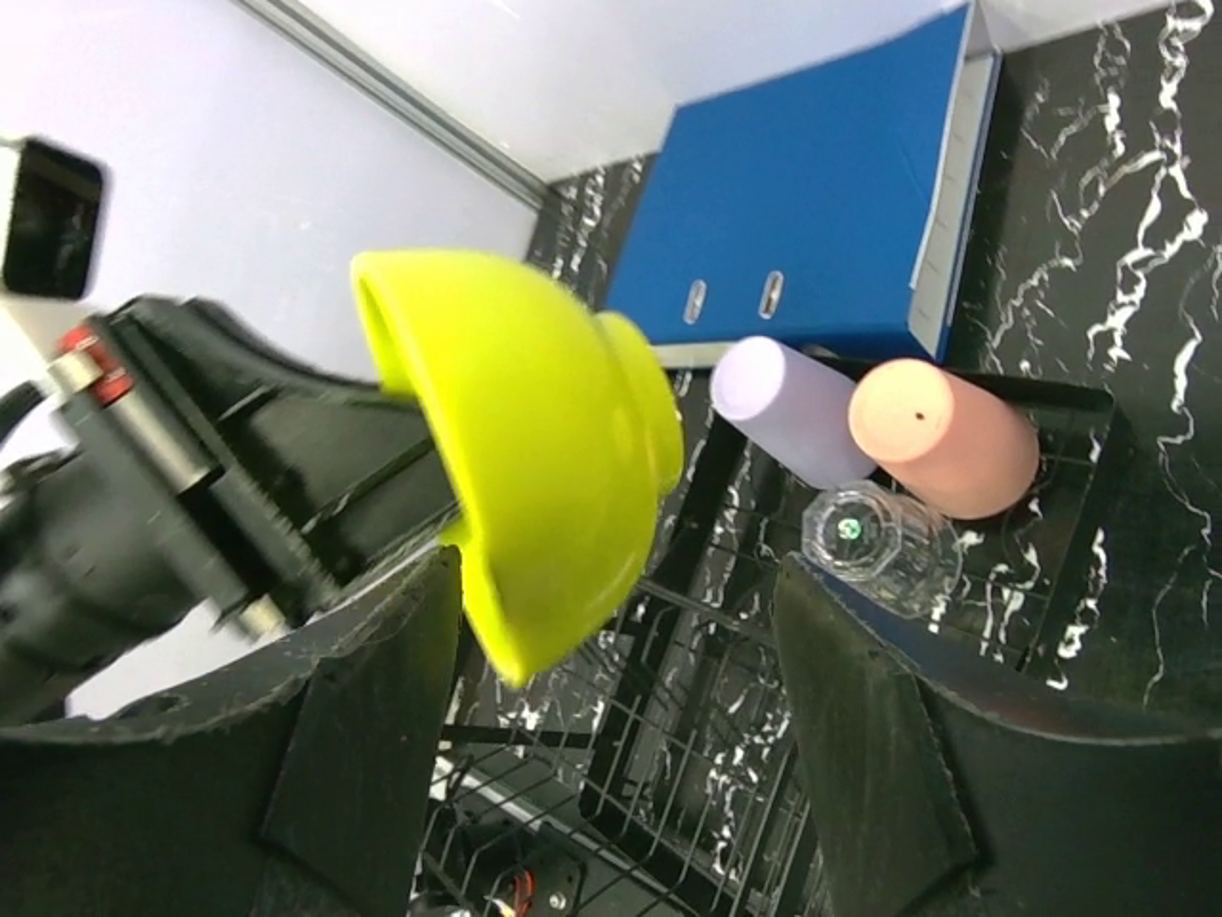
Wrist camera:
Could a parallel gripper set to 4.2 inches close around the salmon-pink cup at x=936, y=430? yes
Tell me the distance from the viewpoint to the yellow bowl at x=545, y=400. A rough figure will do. Measured from the camera, the yellow bowl at x=545, y=400 is 14 centimeters away.
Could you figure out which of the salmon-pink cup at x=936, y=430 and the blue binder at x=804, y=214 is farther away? Comparing the salmon-pink cup at x=936, y=430 with the blue binder at x=804, y=214, the object at greater depth is the blue binder.
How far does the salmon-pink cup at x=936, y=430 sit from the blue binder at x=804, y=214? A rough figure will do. The estimated distance from the salmon-pink cup at x=936, y=430 to the blue binder at x=804, y=214 is 28 centimeters.
